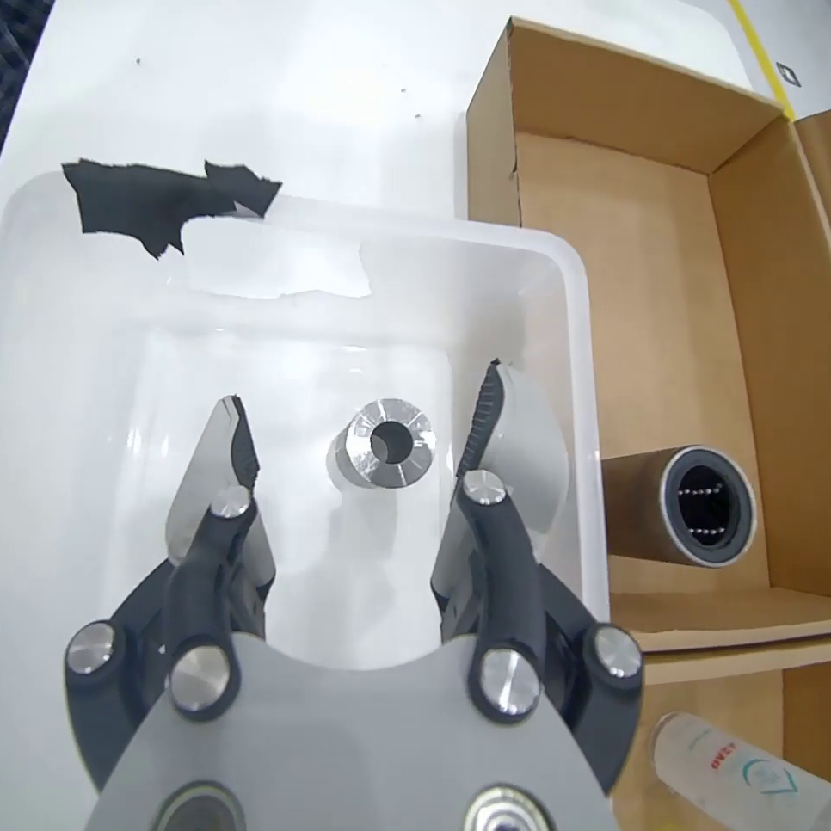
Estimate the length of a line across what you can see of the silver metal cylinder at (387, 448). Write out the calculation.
Physical size ≈ 3.7 cm
Edges: (352, 418), (420, 477)
Size in pixels = √((420 - 352)² + (477 - 418)²) = 90 px
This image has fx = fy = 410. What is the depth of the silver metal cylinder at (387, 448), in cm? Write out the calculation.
Distance from the camera = focal length · physical size / size in pixels = 410 · 3.7 / 90 = 16.9 cm
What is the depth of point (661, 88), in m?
0.243
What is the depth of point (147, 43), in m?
0.259
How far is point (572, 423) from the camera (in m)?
0.139
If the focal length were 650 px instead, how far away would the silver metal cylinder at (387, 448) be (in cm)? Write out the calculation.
Distance from the camera = focal length · physical size / size in pixels = 650 · 3.7 / 90 = 26.7 cm
